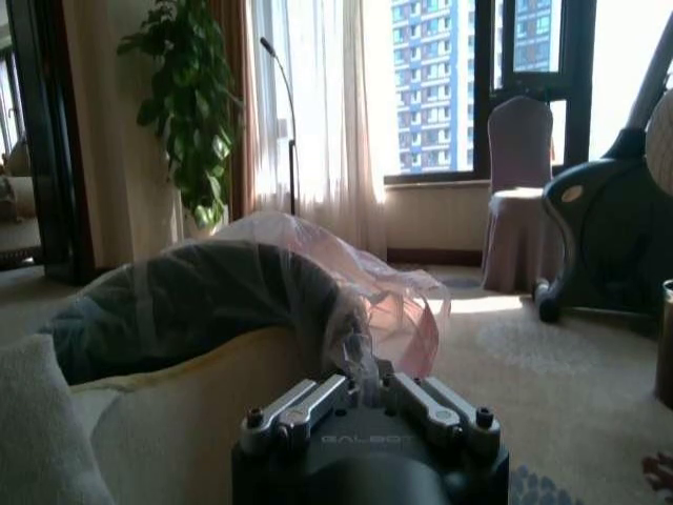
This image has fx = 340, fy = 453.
What's the extra depth of the point at (x=274, y=20) beyond the point at (x=2, y=336)?
1.19 meters
Compare the point at (x=51, y=263) with the point at (x=596, y=447): which one is closer to the camera?
The point at (x=596, y=447)
please estimate depth for the point at (x=33, y=168)
2.93 meters
I'd like the distance from the camera to the point at (x=550, y=32).
2.32 meters
Estimate the distance from the camera to the point at (x=473, y=345).
1.37 meters
If you stretched a string from the point at (x=51, y=263) straight to the point at (x=274, y=20), how long would it be?
2.55 meters
